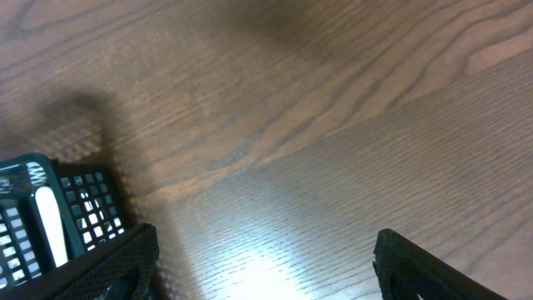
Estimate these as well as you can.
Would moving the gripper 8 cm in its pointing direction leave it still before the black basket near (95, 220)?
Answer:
yes
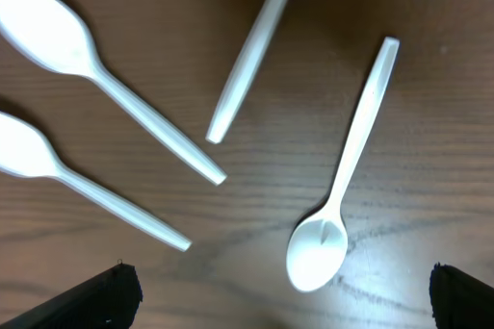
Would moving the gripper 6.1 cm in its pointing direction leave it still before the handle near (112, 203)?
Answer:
yes
